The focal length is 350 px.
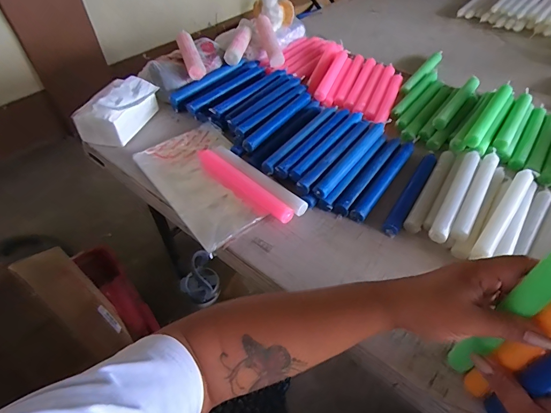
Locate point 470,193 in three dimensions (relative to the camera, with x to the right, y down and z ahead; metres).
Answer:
(0.278, -0.019, 0.495)

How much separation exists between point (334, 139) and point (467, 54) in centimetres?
55.4

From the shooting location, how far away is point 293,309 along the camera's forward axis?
32.4 centimetres

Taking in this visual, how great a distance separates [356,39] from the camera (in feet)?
3.012

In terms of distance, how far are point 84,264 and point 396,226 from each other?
0.891 metres

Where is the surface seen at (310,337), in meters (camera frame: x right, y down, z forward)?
(0.031, 0.118, 0.311)

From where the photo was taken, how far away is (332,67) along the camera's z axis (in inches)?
30.18

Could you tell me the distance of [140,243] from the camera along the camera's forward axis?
58.37 inches

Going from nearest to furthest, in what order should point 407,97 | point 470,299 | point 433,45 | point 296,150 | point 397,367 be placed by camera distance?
point 470,299 < point 397,367 < point 296,150 < point 407,97 < point 433,45

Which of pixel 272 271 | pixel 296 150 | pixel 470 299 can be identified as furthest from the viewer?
pixel 296 150

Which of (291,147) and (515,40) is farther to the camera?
(515,40)

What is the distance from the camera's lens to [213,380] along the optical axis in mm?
311

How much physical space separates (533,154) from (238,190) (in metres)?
0.491

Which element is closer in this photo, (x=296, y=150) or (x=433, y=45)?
(x=296, y=150)

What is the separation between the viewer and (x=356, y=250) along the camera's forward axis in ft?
1.555

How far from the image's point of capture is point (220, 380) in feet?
1.022

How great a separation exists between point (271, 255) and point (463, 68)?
674 millimetres

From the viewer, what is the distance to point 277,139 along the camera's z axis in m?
0.583

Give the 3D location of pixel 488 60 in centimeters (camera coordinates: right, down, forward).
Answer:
(51.5, -35.5, 84.0)

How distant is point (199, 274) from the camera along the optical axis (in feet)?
3.242

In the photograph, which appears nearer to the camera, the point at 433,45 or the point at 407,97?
the point at 407,97

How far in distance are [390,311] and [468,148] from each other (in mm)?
393

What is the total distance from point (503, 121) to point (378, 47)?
40.7cm
